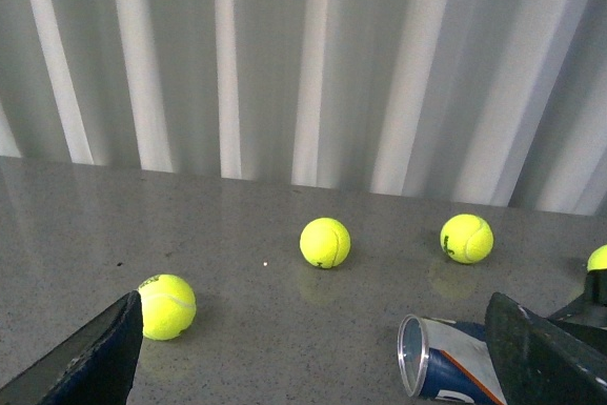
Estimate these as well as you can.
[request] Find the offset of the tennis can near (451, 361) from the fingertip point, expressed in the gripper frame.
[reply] Right: 152 mm, then down: 224 mm, then forward: 182 mm.
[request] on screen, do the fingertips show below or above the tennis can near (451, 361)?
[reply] Above.
